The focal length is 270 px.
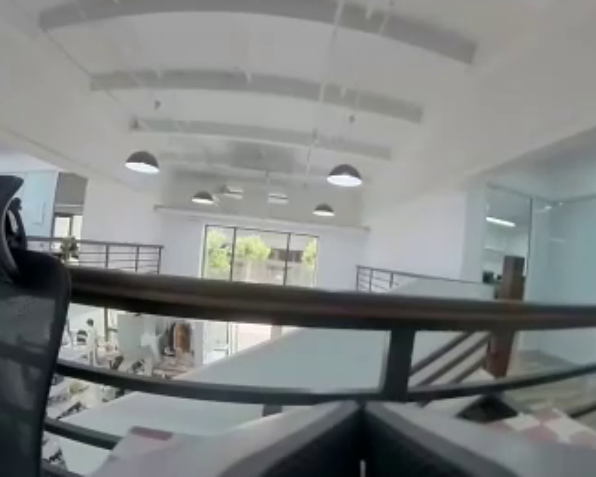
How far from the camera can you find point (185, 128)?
5.09 meters

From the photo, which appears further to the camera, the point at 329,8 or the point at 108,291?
the point at 329,8

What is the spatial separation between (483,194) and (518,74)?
156.8 cm

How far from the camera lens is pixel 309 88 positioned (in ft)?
12.95

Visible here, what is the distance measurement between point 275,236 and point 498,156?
4277 millimetres

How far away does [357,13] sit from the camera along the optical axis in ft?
8.53

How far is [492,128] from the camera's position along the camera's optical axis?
2521 mm

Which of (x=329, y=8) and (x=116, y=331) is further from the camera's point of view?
(x=116, y=331)

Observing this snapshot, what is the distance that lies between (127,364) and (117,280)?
5805 mm

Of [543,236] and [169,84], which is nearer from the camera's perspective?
[543,236]

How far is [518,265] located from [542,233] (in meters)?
2.07

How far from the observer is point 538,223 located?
320.1 cm

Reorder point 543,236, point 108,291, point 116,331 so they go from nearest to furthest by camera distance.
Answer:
point 108,291
point 543,236
point 116,331

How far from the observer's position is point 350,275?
568.5cm

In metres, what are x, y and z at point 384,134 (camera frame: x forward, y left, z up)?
(4.694, -1.503, 1.907)

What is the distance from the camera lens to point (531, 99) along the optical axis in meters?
1.96

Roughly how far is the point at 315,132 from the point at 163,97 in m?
2.62

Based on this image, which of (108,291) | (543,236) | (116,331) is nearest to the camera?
(108,291)

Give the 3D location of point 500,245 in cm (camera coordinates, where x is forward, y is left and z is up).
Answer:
(344.3, -298.2, -5.8)

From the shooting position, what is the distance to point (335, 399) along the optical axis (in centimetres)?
51.7

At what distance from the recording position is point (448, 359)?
204.5 centimetres

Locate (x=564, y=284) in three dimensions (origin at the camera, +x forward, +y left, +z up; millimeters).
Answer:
(2779, -3715, -580)

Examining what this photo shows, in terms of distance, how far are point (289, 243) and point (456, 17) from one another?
463.0 centimetres
